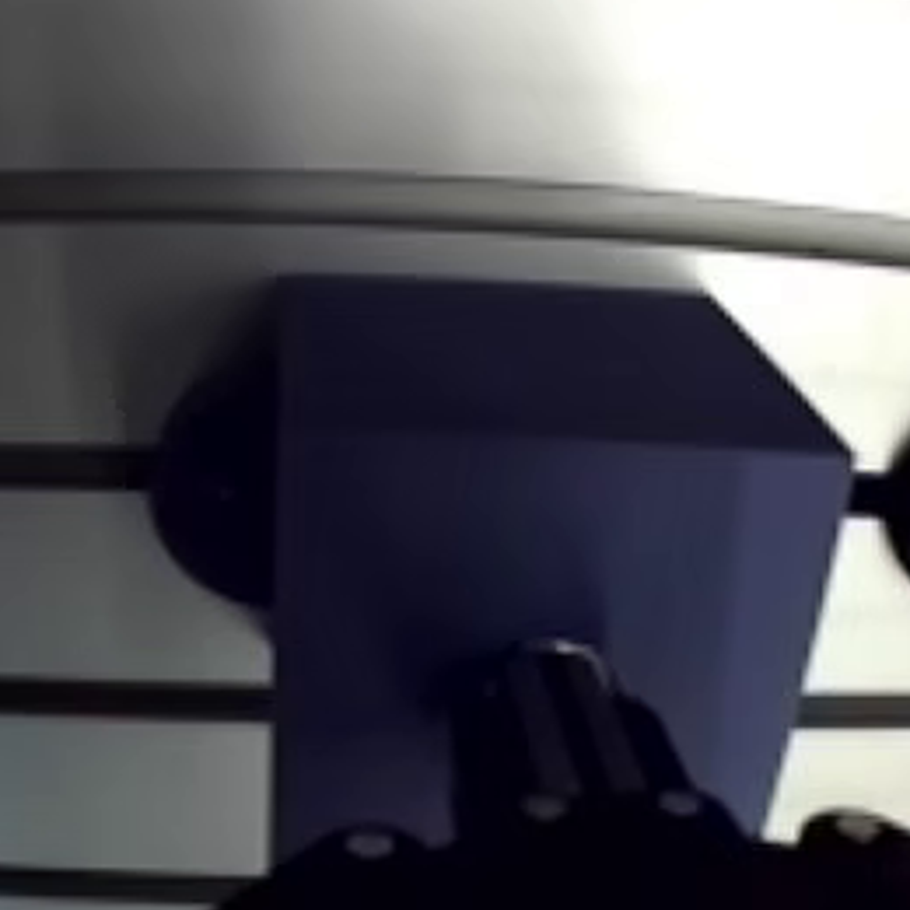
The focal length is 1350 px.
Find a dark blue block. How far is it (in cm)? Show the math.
Location: (568, 470)
Edge pixels: (279, 567), (832, 556)
Size in pixels = sqrt((832 - 279)**2 + (567 - 556)**2) = 553 px
Real size ~ 7.3 cm
Depth = focal length * real size / size in pixels = 1350 * 7.3 / 553 = 17.8 cm
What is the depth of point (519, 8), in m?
0.20
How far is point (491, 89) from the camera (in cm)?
20.6
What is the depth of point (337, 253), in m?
0.22
